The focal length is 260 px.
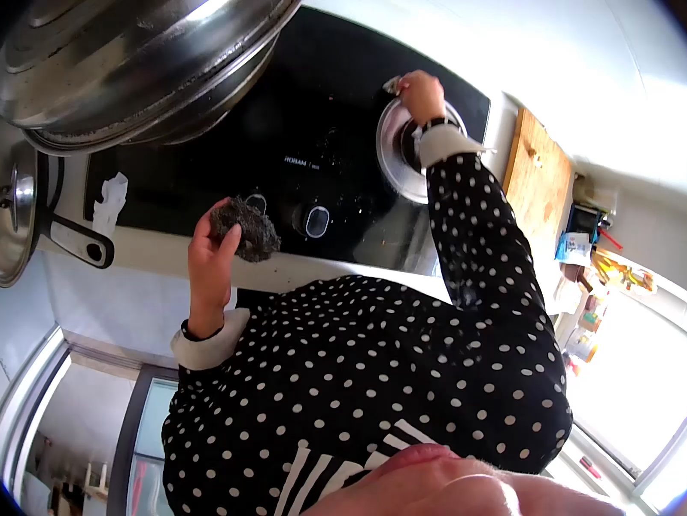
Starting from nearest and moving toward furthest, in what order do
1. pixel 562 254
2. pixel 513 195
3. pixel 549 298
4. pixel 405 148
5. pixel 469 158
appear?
pixel 469 158 < pixel 405 148 < pixel 513 195 < pixel 562 254 < pixel 549 298

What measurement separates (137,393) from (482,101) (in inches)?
75.60

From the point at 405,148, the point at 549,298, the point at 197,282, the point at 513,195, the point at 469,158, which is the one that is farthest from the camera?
the point at 549,298

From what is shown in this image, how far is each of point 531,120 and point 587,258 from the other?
1.865ft

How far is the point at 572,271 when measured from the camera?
0.766 m

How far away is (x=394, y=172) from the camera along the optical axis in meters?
0.468

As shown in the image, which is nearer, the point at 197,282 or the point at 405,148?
the point at 197,282

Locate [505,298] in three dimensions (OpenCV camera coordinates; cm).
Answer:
(16.7, 4.1, 23.3)

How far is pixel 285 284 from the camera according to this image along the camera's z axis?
460 mm

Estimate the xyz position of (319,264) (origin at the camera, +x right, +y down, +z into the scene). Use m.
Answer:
(-0.042, 0.012, 0.468)

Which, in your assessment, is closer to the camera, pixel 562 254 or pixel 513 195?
pixel 513 195

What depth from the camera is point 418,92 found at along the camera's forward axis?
0.333m

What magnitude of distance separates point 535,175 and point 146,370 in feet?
6.702

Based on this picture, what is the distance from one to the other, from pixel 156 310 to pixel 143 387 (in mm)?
479

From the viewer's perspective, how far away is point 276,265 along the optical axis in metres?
0.448

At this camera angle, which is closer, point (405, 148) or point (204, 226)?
point (204, 226)

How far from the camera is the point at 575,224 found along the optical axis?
2.363ft

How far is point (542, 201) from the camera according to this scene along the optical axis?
0.582 meters

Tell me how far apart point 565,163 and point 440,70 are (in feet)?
1.793

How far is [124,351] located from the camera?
3.587 feet

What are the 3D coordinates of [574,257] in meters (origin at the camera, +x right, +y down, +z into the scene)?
(0.863, -0.006, 0.699)

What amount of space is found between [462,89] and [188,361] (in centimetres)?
68.6

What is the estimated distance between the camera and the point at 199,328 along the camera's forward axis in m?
0.274
